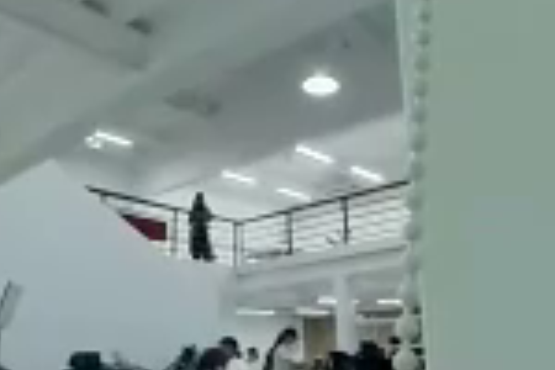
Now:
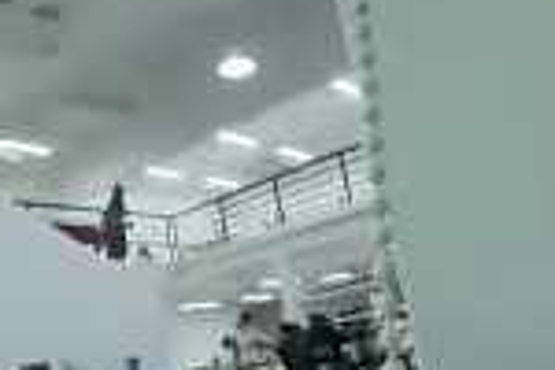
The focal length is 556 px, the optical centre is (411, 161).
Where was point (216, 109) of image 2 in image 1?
[296, 122]
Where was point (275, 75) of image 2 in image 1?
[357, 97]
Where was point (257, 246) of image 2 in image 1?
[319, 262]
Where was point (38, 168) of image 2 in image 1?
[118, 157]
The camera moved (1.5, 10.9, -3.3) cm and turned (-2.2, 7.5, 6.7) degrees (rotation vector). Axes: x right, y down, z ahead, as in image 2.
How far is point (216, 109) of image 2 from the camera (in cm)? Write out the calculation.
Match in image 1: (296, 122)
Lens distortion: too large to triangulate
Estimated depth ≈ 401.5 cm
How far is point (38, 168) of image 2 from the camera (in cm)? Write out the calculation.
Match in image 1: (118, 157)
Lens distortion: too large to triangulate
Estimated depth ≈ 412.7 cm
